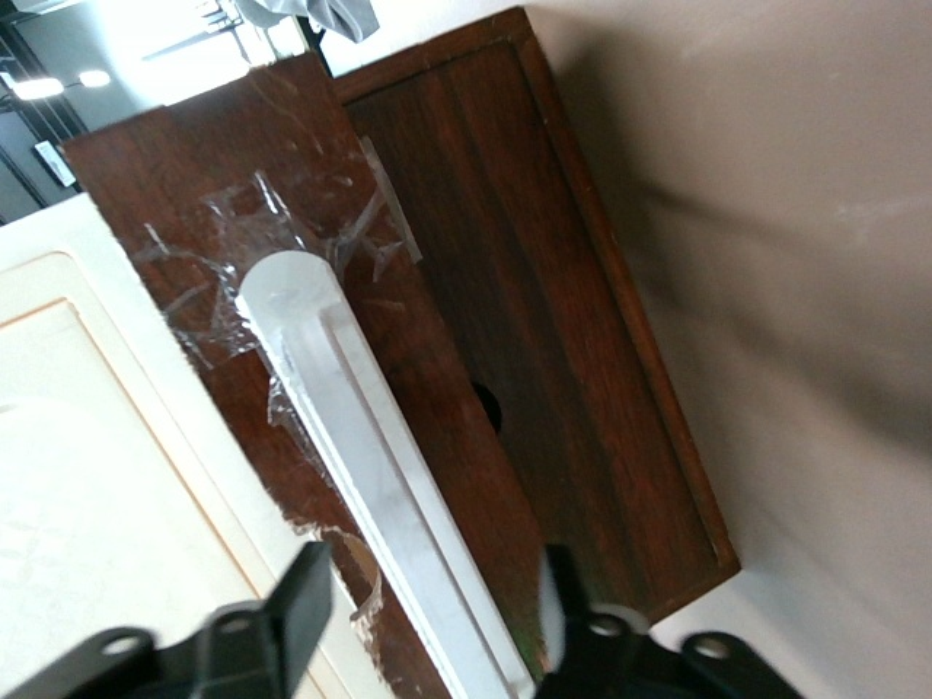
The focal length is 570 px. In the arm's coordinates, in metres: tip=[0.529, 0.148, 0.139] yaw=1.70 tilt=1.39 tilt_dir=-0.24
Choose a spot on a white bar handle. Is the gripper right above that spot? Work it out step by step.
White bar handle: at (364, 437)
Going straight down, the gripper lands at: (857, 304)
Gap right in the picture ≈ -0.037 m
Gap up in the picture ≈ -0.014 m
Picture right, in the arm's axes = (cos(yaw), sin(yaw)) = (cos(1.70), sin(1.70)) = (-0.129, 0.992)
Picture up, in the arm's axes = (-sin(yaw), cos(yaw)) = (-0.992, -0.129)
Move = gap right * picture right + gap up * picture up = -0.037 * (-0.129, 0.992) + (-0.014) * (-0.992, -0.129) = (0.019, -0.035) m
Target = tip + move = (0.529, 0.148) + (0.019, -0.035) = (0.548, 0.113) m
Length of the move = sqrt(0.019^2 + (-0.035)^2) = 0.040 m
Lined up (within 0.02 m)? 0.040 >= 0.02, so no
